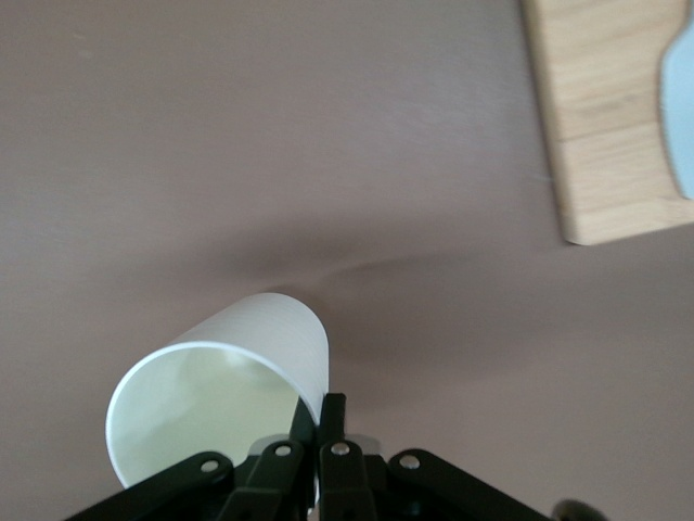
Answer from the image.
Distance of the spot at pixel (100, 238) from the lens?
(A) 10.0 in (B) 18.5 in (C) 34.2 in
(A) 10.0 in
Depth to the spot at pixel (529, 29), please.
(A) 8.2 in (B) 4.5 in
(A) 8.2 in
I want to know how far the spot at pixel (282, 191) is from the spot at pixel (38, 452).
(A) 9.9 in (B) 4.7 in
(A) 9.9 in
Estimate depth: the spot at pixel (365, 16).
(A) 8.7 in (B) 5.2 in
(A) 8.7 in
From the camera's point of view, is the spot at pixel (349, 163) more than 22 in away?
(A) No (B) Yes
(A) No
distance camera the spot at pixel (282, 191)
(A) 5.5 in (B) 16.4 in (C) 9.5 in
(C) 9.5 in
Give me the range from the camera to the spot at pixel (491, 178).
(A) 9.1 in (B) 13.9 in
(A) 9.1 in
